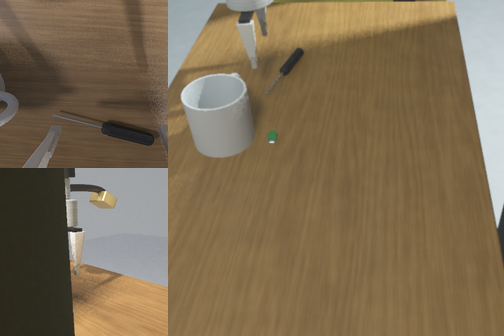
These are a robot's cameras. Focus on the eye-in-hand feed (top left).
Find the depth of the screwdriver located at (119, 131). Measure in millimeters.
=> 192 millimeters
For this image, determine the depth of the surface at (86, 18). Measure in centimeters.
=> 14.7 centimeters
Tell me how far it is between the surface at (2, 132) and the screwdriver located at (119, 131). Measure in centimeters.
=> 17.6 centimeters
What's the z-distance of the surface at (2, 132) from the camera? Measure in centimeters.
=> 24.7 centimeters
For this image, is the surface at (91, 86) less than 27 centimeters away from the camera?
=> Yes
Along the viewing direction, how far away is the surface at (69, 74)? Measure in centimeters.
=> 18.0 centimeters
